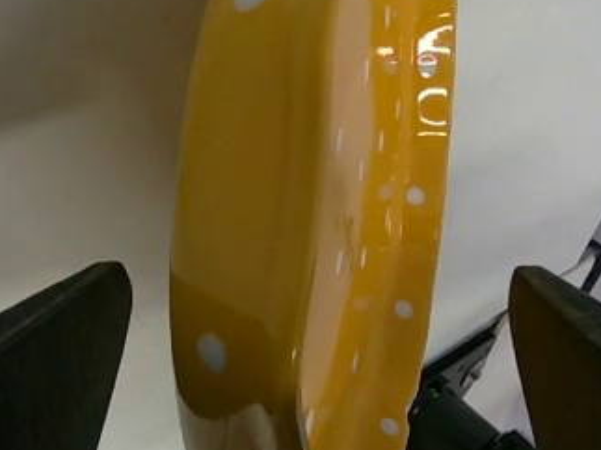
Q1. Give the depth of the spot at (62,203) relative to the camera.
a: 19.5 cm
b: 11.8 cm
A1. a

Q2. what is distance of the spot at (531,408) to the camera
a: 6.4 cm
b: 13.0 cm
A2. b

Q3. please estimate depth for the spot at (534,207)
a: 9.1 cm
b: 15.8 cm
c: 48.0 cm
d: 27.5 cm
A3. c

